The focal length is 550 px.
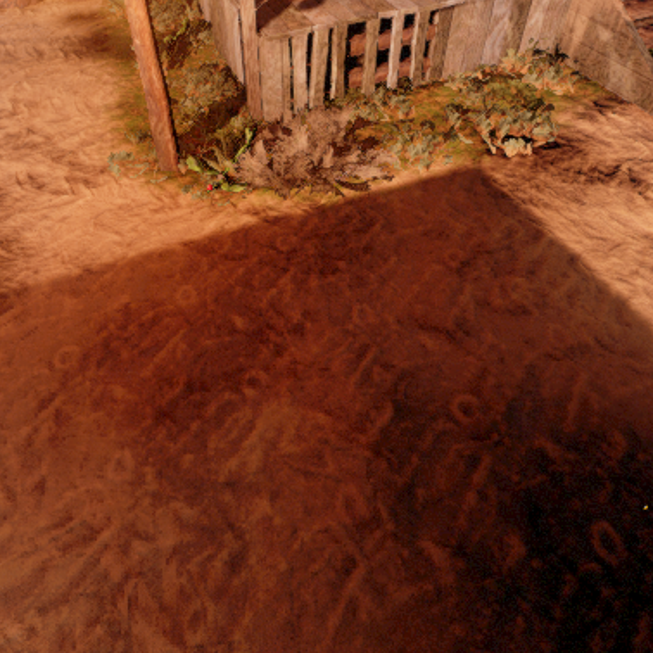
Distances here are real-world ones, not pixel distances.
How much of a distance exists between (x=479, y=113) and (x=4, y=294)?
16.3 ft

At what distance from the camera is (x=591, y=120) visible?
6006 mm

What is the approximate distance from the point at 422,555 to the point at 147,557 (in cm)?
150

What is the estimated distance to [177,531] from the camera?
10.8 ft

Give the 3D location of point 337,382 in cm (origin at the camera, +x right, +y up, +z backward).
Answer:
(6, -35, -389)

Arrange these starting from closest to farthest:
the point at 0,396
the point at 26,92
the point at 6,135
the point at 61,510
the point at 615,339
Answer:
the point at 61,510 < the point at 0,396 < the point at 615,339 < the point at 6,135 < the point at 26,92

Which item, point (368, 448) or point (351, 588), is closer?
point (351, 588)

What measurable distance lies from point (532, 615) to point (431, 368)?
1474mm

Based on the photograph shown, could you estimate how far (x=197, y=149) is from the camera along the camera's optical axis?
5.45 meters

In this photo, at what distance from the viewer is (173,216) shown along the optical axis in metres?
4.88

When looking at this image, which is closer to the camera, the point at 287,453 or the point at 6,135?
the point at 287,453

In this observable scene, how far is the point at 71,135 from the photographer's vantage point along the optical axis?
568 centimetres

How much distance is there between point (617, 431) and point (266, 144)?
12.6 ft

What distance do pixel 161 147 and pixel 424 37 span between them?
3.21 m

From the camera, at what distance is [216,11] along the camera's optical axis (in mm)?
6348

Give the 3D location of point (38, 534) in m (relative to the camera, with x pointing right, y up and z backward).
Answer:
(-1.64, -1.15, -3.23)

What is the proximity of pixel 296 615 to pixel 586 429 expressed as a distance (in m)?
2.09

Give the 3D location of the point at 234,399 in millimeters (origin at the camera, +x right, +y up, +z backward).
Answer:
(-634, -463, -3784)

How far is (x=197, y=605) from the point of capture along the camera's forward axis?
10.0ft

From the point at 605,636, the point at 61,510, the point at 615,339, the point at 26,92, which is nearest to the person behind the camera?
the point at 605,636

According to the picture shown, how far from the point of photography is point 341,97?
605cm

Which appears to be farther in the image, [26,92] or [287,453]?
[26,92]

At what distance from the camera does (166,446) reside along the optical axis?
11.7 feet
